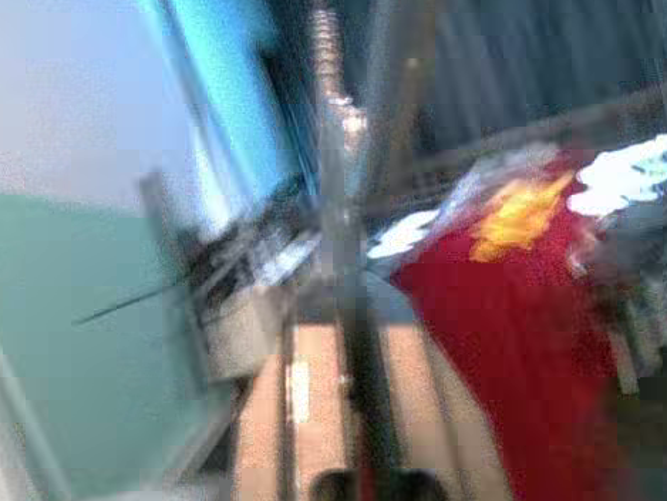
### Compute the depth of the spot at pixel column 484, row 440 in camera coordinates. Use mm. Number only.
76

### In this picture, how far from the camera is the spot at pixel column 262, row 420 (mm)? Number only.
76

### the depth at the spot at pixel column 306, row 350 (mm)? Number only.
82

